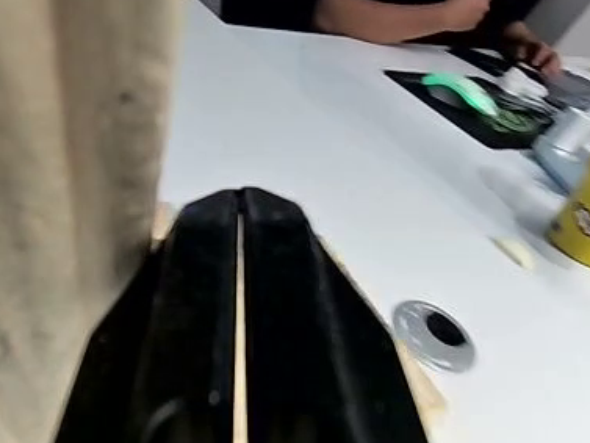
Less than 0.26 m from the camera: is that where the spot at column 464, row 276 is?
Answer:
No
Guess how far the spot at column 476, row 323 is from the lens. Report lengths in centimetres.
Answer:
Roughly 38 cm
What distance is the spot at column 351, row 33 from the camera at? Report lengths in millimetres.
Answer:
Roughly 914 mm
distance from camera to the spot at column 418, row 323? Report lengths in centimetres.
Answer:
Roughly 35 cm
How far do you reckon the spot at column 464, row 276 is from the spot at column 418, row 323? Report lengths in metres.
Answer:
Roughly 0.09 m
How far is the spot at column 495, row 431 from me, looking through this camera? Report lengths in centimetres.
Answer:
Roughly 31 cm
